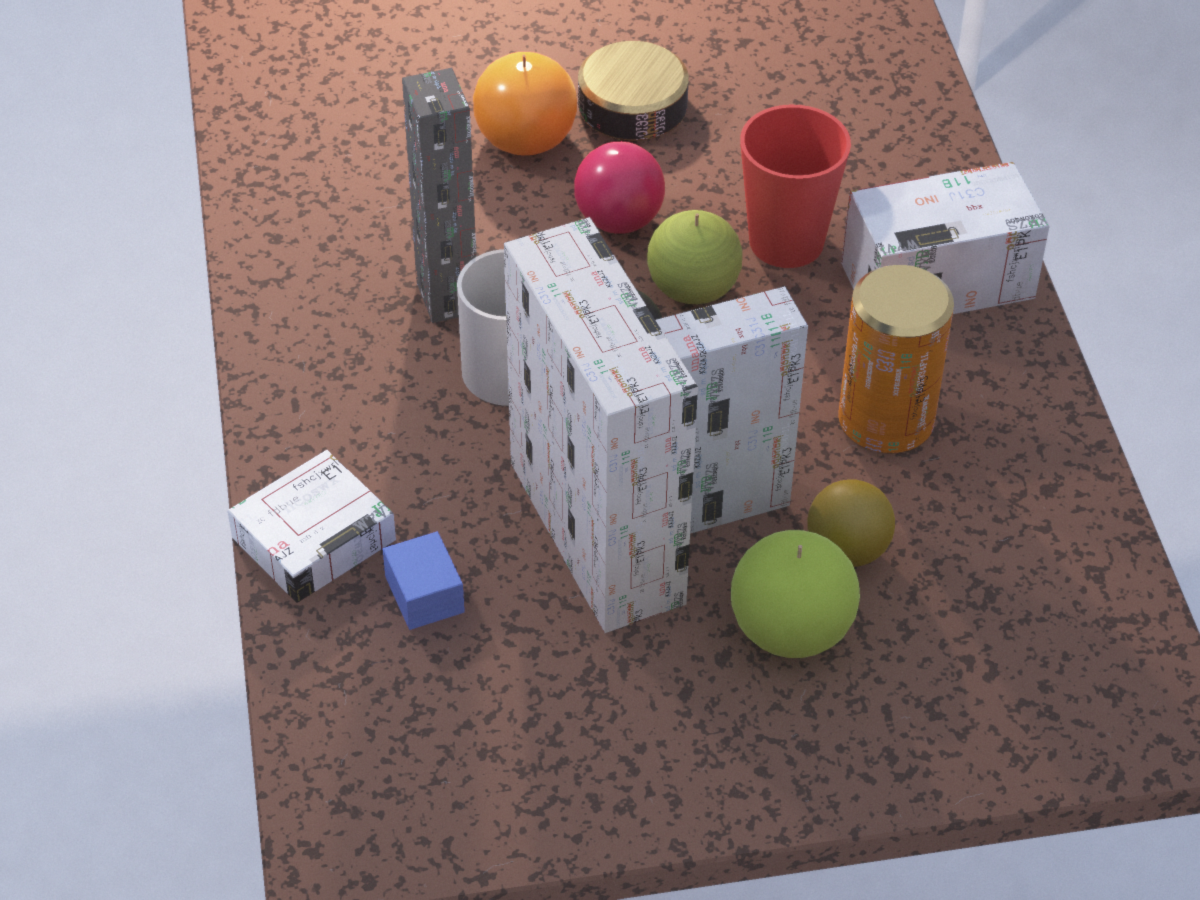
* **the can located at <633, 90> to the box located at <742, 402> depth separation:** 0.32m
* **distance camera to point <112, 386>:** 2.76m
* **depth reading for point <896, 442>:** 1.63m
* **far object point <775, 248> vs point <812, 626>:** Point <775, 248>
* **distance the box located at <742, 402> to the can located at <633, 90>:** 0.41m
